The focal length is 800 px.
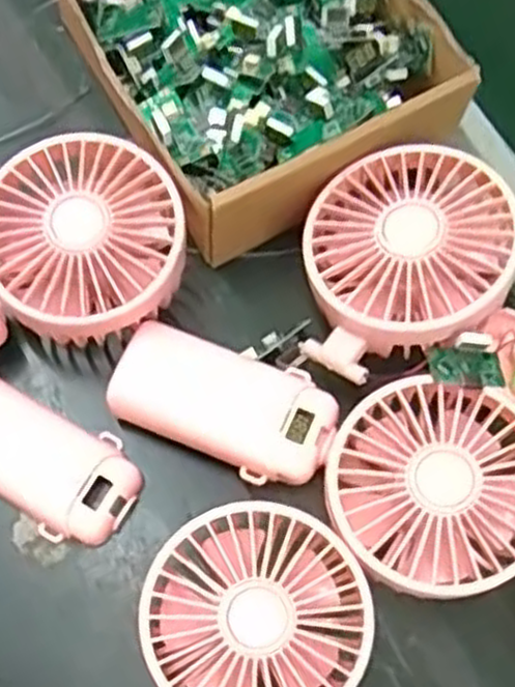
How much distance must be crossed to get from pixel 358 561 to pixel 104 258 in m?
0.164

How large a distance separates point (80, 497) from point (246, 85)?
0.203m

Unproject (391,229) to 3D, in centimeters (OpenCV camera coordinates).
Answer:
(5.5, -4.6, 35.3)

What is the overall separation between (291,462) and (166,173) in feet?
0.445

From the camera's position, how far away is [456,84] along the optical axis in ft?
1.212

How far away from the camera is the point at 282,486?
0.341m

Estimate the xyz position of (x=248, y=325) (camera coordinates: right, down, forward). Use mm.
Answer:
(-5, -7, 383)

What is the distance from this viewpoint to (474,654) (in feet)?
1.114

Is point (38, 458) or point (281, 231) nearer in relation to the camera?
point (38, 458)

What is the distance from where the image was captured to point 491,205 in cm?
35.1

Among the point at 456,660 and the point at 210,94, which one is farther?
the point at 210,94

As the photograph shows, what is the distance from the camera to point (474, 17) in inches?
20.25

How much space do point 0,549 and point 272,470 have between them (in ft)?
0.410

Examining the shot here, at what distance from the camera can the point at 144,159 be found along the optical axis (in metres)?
0.357

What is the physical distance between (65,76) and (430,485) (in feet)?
0.886

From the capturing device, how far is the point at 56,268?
0.342m

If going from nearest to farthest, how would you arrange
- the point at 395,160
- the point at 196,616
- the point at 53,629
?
the point at 196,616 → the point at 53,629 → the point at 395,160

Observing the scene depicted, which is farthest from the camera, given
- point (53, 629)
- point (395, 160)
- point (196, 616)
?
point (395, 160)

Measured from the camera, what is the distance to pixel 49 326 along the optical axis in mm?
339

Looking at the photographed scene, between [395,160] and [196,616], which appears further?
[395,160]

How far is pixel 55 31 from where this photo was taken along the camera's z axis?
0.431 meters

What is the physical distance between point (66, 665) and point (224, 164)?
0.234m

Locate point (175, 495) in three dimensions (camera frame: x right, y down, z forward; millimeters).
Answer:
(-37, 69, 355)
